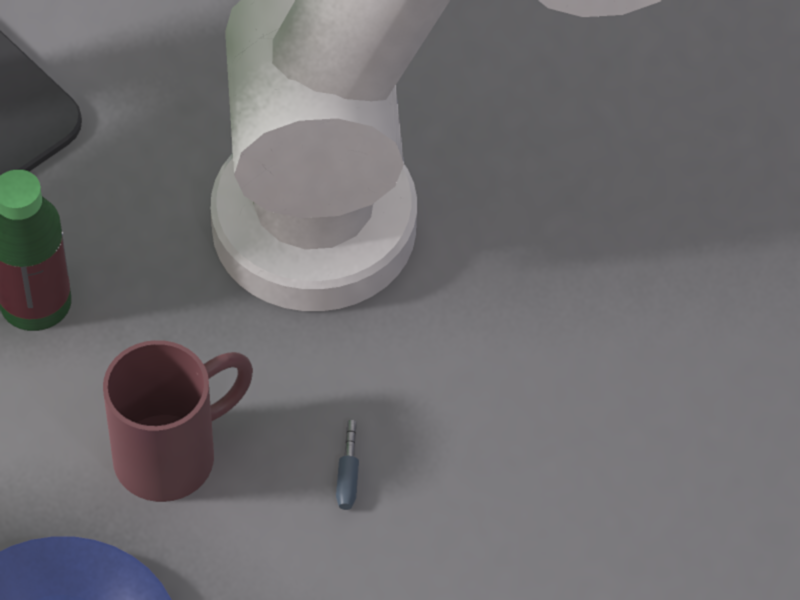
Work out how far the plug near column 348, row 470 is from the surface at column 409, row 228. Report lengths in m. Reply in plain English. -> Roughly 0.2 m.
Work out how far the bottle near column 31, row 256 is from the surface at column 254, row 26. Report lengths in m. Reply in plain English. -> Roughly 0.2 m.
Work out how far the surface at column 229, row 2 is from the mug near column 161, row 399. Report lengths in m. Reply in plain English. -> Roughly 0.4 m.
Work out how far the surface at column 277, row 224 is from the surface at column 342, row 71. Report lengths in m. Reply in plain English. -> Roughly 0.2 m.
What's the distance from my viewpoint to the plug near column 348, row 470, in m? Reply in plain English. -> The camera is 1.7 m from the plug near column 348, row 470.
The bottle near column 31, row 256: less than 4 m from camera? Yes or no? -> yes
